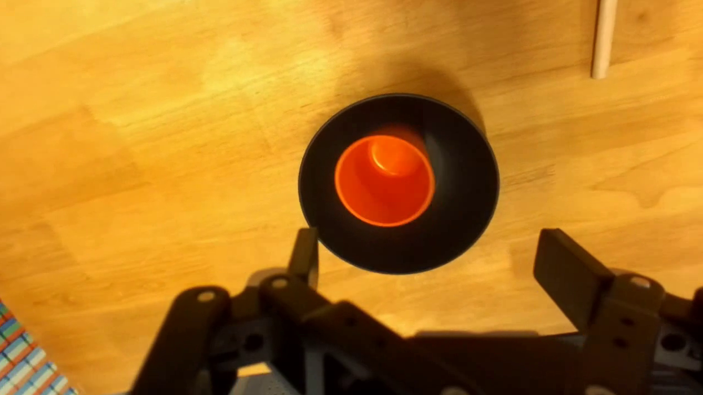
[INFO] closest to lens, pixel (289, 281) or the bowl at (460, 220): pixel (289, 281)
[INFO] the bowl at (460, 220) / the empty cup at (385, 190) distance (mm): 78
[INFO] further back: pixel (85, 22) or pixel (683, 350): pixel (85, 22)
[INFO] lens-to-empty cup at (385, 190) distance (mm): 388
